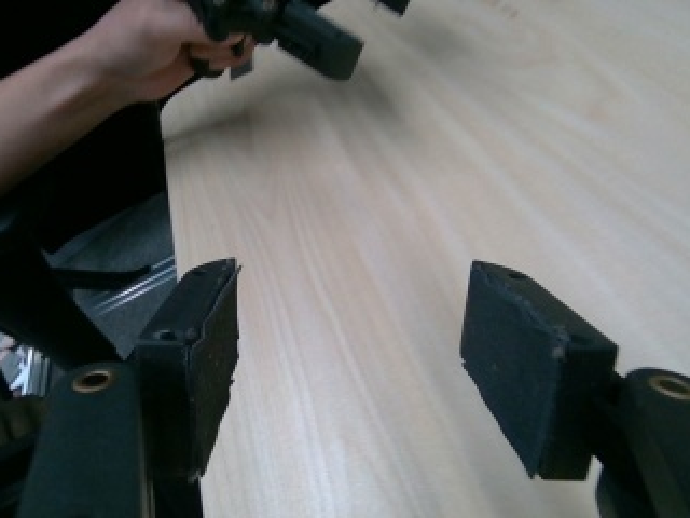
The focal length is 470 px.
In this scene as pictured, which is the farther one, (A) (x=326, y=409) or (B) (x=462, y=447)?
(A) (x=326, y=409)

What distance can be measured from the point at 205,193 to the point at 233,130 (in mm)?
63

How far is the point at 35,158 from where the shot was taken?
0.334 m

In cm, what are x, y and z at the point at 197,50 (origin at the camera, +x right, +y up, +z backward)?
(-9.9, 13.9, -30.4)

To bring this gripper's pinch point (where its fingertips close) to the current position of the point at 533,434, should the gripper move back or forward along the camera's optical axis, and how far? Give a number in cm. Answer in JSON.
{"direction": "back", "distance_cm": 3.3}

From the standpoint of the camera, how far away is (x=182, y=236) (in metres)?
0.302

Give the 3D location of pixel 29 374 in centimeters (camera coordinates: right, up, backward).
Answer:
(-89.7, -32.8, -125.3)

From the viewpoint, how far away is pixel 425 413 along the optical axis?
0.185 m

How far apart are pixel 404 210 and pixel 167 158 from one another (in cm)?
21.7

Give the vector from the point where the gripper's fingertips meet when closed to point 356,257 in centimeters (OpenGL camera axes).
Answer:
(0.6, 0.7, -12.7)

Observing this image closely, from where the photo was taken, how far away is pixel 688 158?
20.7 cm

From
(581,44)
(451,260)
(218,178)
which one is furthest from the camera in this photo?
(218,178)

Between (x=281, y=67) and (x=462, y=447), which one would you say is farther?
(x=281, y=67)

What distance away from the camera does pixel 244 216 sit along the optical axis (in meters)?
0.290

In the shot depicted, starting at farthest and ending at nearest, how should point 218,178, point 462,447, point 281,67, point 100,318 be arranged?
point 100,318
point 281,67
point 218,178
point 462,447

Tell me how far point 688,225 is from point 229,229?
0.742 feet

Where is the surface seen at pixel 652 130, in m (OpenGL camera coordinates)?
(0.137, 0.058, -0.221)

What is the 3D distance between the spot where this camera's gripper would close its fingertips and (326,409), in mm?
104

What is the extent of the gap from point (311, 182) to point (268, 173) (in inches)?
1.47

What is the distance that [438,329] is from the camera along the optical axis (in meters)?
0.203

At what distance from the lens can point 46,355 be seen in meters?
0.484

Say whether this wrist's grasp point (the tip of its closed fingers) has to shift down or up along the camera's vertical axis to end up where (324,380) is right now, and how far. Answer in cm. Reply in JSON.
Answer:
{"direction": "down", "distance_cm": 4.7}

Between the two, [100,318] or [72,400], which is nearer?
[72,400]

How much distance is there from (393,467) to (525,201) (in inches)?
5.17

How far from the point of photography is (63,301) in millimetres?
457

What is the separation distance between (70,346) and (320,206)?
14.66 inches

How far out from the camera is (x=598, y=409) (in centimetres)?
7.2
